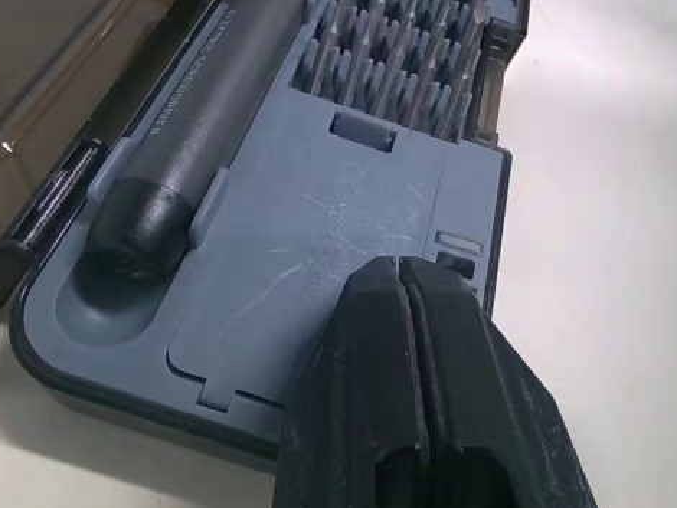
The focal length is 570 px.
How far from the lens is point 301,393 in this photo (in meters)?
0.071

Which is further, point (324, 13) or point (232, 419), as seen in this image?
point (324, 13)

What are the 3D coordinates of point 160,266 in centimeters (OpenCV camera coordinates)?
(-2.9, 0.2, 9.4)

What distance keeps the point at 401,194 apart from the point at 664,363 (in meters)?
0.073

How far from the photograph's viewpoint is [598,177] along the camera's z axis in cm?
15.5

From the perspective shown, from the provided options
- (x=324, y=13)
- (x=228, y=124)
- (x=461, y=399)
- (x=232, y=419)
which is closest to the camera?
(x=461, y=399)

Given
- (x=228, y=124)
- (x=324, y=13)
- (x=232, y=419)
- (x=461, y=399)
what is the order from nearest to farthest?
(x=461, y=399) → (x=232, y=419) → (x=228, y=124) → (x=324, y=13)

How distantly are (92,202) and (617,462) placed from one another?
112mm

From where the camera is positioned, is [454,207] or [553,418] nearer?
[553,418]

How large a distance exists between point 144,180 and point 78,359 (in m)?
0.031

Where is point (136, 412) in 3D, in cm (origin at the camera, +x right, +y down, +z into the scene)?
(-3.1, 2.5, 8.9)

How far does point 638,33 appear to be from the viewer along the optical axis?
0.646 ft

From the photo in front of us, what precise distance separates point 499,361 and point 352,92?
0.272 ft

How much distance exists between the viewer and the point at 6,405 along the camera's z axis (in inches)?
3.81

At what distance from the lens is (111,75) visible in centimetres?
13.0

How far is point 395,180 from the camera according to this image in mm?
117

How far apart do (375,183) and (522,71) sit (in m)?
0.087

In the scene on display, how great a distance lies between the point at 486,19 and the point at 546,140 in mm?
38

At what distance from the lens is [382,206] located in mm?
113

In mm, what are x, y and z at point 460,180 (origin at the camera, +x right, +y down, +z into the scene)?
(26, -16, 120)

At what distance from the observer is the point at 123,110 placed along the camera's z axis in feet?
0.385

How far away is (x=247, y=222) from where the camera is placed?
0.103 meters

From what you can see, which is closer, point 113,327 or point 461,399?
point 461,399
